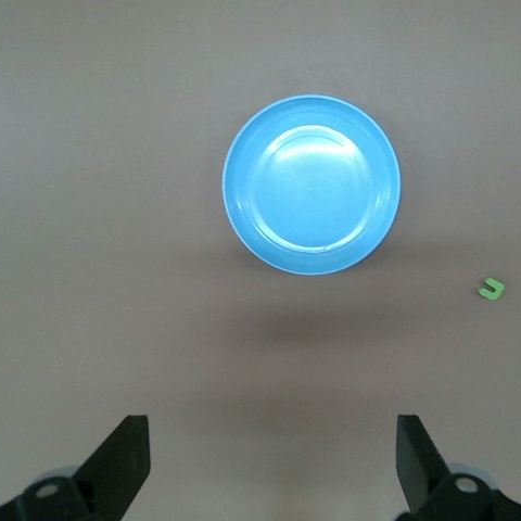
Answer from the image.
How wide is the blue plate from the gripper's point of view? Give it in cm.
19.7 cm.
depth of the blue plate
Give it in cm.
48.4 cm.
